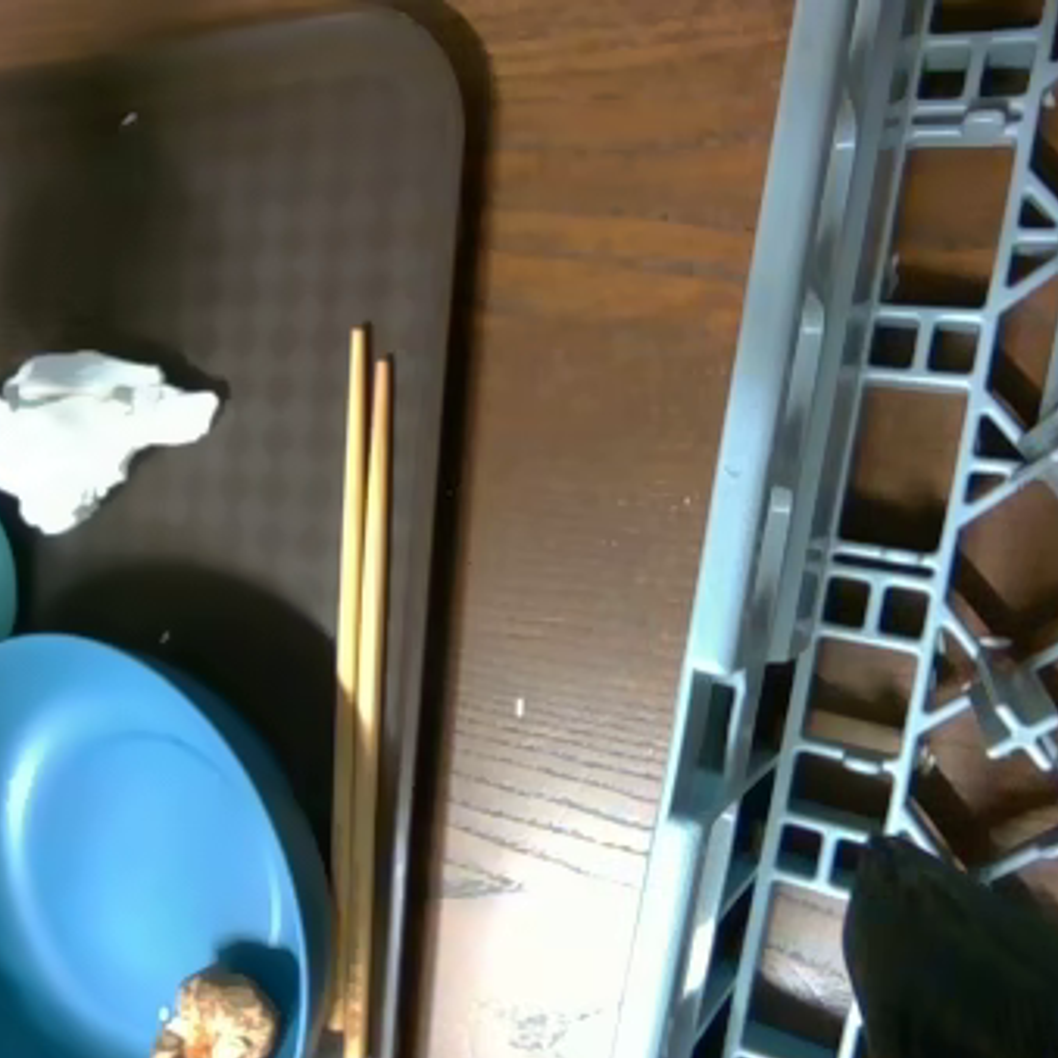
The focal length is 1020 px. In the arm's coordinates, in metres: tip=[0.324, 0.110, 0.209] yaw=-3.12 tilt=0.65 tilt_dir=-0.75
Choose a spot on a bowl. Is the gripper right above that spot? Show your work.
Bowl: at (98, 844)
Going straight down, the gripper lands at: (675, 738)
Offset right in the image ≈ -0.246 m
Offset up in the image ≈ -0.078 m
Image right, in the arm's axes = (cos(yaw), sin(yaw)) = (cos(-3.12), sin(-3.12)) = (-1.000, -0.022)
Image up, in the arm's axes = (-sin(yaw), cos(yaw)) = (0.022, -1.000)
Move = offset right × image right + offset up × image up = -0.246 × (-1.000, -0.022) + (-0.078) × (0.022, -1.000) = (0.244, 0.083) m
New position = tip + move = (0.324, 0.110) + (0.244, 0.083) = (0.568, 0.193) m
Length of the move = √(0.244² + 0.083²) = 0.258 m
Lined up (within 0.02 m)? 0.258 ≥ 0.02, so no
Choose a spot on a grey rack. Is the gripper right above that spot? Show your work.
Grey rack: at (887, 92)
Going straight down, the gripper lands at: (675, 738)
Offset right in the image ≈ 0.036 m
Offset up in the image ≈ 0.139 m
Image right, in the arm's axes = (cos(yaw), sin(yaw)) = (cos(-3.12), sin(-3.12)) = (-1.000, -0.022)
Image up, in the arm's axes = (-sin(yaw), cos(yaw)) = (0.022, -1.000)
Move = offset right × image right + offset up × image up = 0.036 × (-1.000, -0.022) + 0.139 × (0.022, -1.000) = (-0.033, -0.140) m
New position = tip + move = (0.324, 0.110) + (-0.033, -0.140) = (0.291, -0.030) m
Length of the move = √((-0.033)² + (-0.140)²) = 0.144 m
Lined up (within 0.02 m)? 0.144 ≥ 0.02, so no
